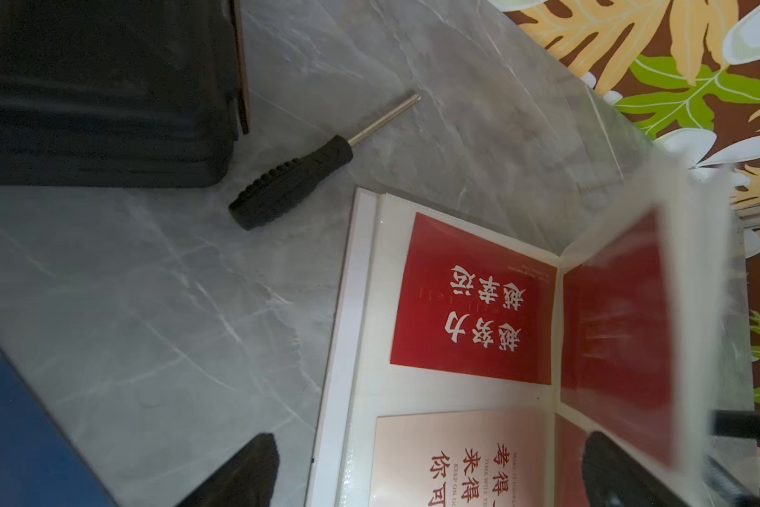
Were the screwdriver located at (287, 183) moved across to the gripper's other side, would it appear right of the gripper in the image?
yes
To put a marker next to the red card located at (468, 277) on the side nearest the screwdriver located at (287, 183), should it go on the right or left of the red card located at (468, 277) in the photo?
left
